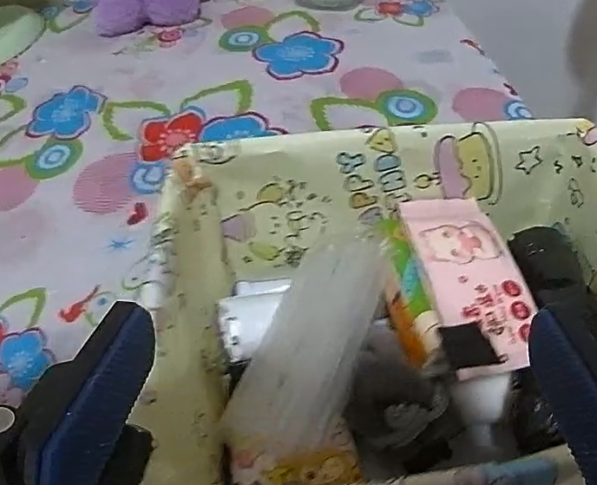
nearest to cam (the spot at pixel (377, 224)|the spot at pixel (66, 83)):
spot at pixel (377, 224)
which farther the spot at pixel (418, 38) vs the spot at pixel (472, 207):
spot at pixel (418, 38)
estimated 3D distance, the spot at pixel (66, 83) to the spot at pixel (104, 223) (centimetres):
21.4
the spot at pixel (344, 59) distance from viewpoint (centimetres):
46.4
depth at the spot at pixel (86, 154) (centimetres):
39.0
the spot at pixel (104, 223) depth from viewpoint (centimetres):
33.9
